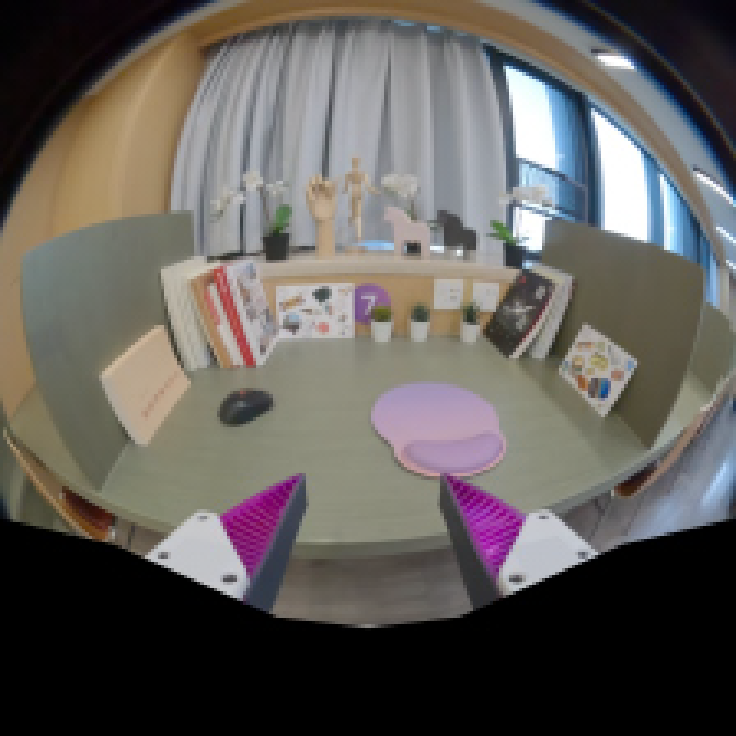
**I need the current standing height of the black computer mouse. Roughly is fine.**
approximately 4 cm

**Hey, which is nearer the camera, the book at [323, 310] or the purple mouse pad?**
the purple mouse pad

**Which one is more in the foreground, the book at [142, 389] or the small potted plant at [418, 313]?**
the book

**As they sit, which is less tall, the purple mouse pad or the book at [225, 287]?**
the purple mouse pad

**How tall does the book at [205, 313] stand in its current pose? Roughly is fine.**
approximately 23 cm

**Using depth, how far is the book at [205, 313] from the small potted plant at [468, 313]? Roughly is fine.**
approximately 68 cm

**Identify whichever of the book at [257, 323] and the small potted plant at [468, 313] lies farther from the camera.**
the small potted plant

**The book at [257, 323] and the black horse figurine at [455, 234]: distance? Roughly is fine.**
approximately 62 cm

